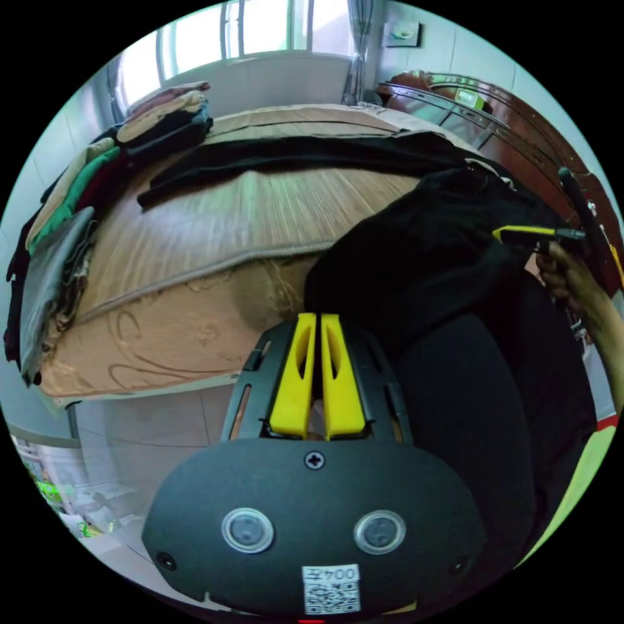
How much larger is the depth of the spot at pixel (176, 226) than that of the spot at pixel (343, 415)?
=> about 11.9 cm
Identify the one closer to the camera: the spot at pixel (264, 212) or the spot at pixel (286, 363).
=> the spot at pixel (286, 363)
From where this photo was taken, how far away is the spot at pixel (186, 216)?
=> about 19.2 cm
